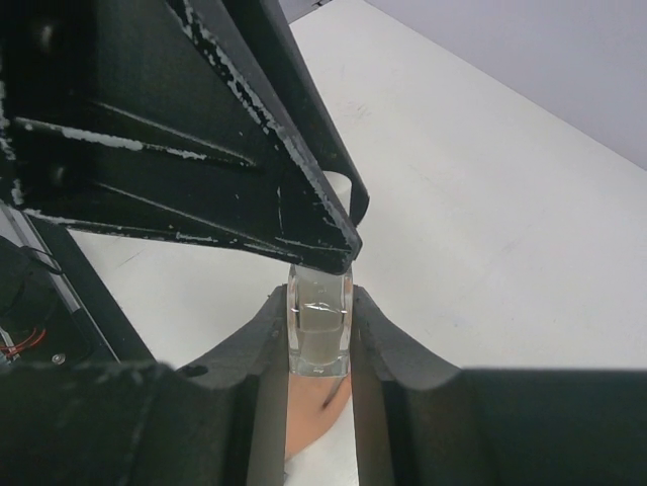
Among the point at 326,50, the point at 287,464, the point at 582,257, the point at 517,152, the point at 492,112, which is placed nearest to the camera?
the point at 287,464

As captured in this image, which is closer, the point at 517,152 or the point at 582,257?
the point at 582,257

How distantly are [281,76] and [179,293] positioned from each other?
462 mm

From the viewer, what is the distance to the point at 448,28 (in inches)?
27.96

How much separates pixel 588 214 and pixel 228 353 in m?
0.627

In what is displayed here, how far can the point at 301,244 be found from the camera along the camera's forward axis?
104 millimetres

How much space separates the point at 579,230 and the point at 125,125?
2.012 ft

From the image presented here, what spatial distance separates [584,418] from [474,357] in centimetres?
48.1

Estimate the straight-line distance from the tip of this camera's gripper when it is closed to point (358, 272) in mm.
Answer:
379

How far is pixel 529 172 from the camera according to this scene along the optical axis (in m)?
0.598

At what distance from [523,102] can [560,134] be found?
84mm

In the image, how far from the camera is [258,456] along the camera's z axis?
0.074 metres

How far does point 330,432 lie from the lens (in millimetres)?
434

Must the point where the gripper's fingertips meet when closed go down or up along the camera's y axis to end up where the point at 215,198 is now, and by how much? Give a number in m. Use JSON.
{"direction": "up", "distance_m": 0.030}

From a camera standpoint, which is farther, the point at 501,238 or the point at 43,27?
the point at 501,238

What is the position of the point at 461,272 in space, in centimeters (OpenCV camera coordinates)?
(18.1, 3.3, 52.2)

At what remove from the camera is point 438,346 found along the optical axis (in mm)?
477

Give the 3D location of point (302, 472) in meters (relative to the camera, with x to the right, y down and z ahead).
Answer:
(-0.023, 0.238, 0.417)

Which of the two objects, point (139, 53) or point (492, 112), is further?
point (492, 112)

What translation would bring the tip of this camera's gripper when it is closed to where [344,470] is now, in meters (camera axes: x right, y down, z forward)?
(0.022, 0.219, 0.267)

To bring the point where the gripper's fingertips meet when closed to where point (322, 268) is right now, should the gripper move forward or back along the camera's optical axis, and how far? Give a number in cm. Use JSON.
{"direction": "back", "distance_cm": 4.0}

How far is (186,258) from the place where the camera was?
1.775ft

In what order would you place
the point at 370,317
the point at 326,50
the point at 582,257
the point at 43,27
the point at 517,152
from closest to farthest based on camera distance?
the point at 43,27 → the point at 370,317 → the point at 582,257 → the point at 517,152 → the point at 326,50

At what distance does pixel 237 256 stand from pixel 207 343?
0.122m

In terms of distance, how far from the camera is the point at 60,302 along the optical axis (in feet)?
1.644

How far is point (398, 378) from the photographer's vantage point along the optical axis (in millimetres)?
68

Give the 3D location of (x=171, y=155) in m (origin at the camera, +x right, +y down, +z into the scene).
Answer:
(-0.035, -0.021, 0.091)
